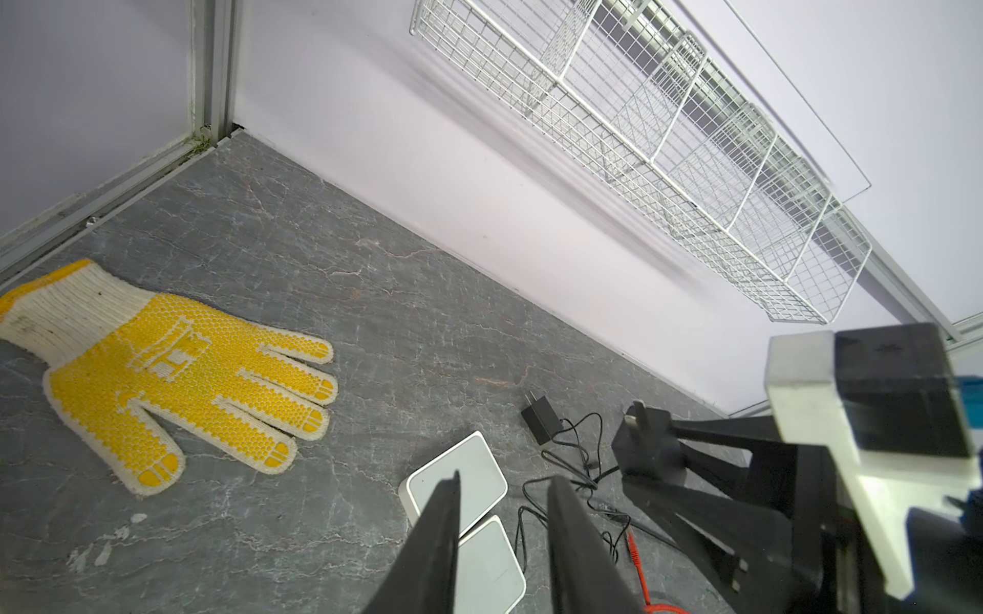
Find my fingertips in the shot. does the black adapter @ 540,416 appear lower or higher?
higher
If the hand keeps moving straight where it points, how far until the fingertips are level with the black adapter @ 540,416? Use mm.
about 288 millimetres
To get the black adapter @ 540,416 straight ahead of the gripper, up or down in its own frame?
down
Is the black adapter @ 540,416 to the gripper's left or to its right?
right
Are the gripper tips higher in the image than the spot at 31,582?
yes
